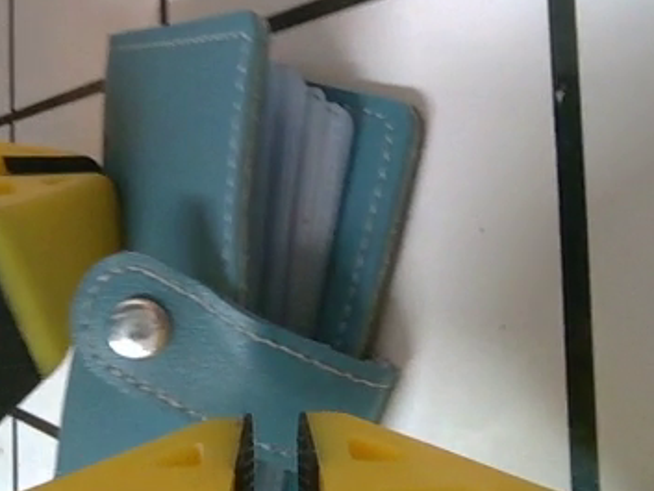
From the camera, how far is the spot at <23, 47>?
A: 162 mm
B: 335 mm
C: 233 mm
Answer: C
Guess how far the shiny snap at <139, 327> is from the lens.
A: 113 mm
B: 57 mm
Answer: A
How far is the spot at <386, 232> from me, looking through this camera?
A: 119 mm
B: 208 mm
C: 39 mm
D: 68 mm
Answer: A
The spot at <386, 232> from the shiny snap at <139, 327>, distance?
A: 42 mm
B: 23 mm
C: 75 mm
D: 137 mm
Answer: A
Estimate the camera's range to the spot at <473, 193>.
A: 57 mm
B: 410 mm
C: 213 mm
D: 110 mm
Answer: D
